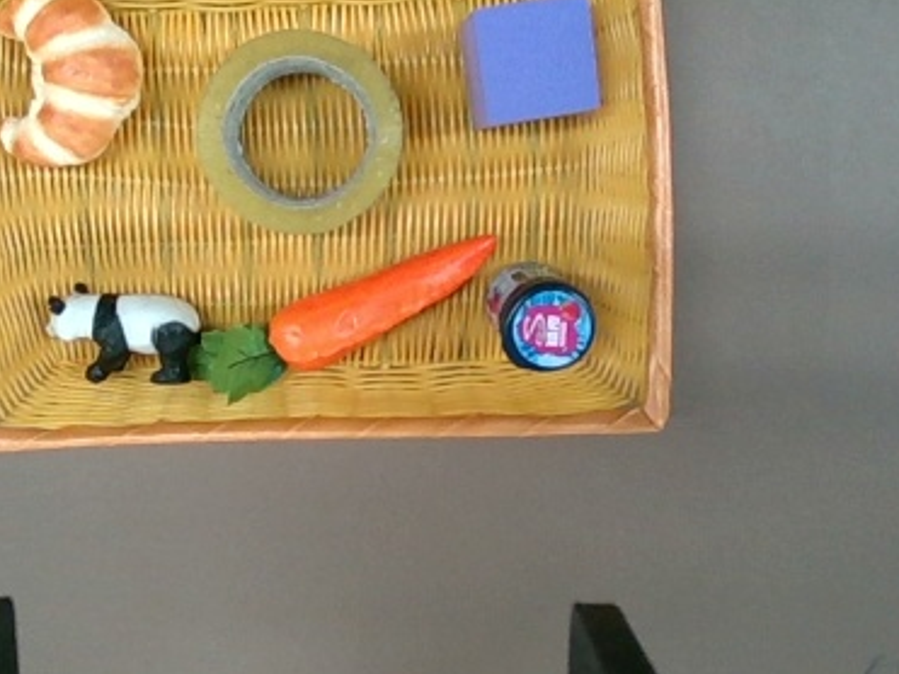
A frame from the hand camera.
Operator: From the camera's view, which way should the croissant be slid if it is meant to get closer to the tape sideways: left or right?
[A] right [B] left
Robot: A
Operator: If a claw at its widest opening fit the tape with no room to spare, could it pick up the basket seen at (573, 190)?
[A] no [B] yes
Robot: A
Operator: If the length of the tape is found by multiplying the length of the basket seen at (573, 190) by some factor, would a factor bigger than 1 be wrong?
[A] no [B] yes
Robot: B
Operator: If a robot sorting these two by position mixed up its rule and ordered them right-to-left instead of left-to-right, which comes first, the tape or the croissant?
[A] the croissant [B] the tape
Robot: B
